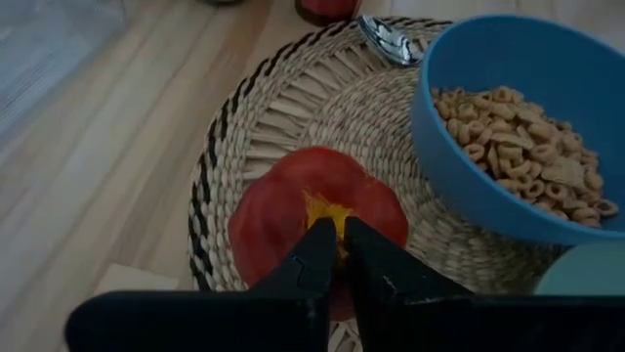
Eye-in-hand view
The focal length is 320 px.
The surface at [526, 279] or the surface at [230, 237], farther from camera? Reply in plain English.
The surface at [526, 279] lies farther out.
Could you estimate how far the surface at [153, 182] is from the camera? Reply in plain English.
Around 8.0 in.
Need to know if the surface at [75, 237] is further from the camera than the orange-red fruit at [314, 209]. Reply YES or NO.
YES
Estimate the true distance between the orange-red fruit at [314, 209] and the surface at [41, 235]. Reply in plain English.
It's about 6.9 in.
